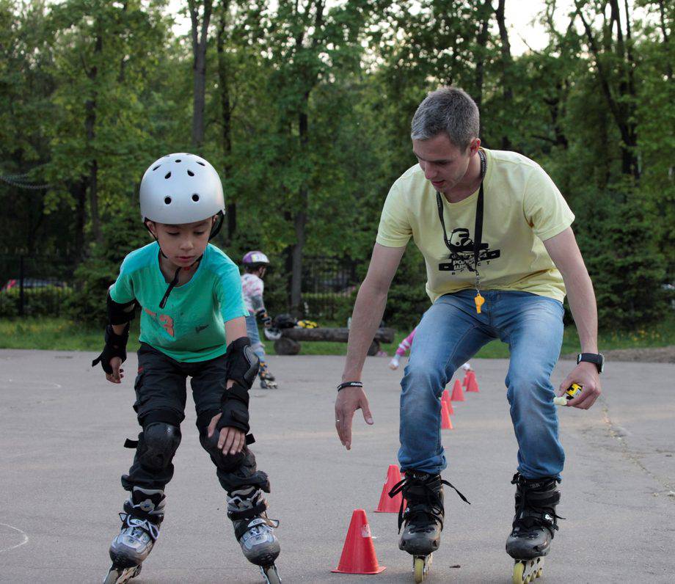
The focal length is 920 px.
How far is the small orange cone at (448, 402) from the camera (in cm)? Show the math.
Edge pixels: (444, 389), (449, 414)
Real span ≈ 24.6 cm
Apparent span = √((449 − 444)² + (414 − 389)²) = 25 px
Distance from the camera = focal length × real span ÷ apparent span = 920 × 24.6 ÷ 25 = 905.3 cm
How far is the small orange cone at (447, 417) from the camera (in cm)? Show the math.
Edge pixels: (444, 401), (444, 429)
Real span ≈ 25.7 cm
Apparent span = 429 − 401 = 28 px
Distance from the camera = focal length × real span ÷ apparent span = 920 × 25.7 ÷ 28 = 844.4 cm
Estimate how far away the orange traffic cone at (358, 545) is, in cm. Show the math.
Edge pixels: (358, 509), (358, 574)
Real span ≈ 27.6 cm
Apparent span = 574 − 509 = 65 px
Distance from the camera = focal length × real span ÷ apparent span = 920 × 27.6 ÷ 65 = 390.6 cm
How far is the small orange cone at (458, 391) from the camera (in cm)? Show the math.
Edge pixels: (457, 378), (457, 401)
Real span ≈ 25.7 cm
Apparent span = 401 − 378 = 23 px
Distance from the camera = focal length × real span ÷ apparent span = 920 × 25.7 ÷ 23 = 1028.0 cm
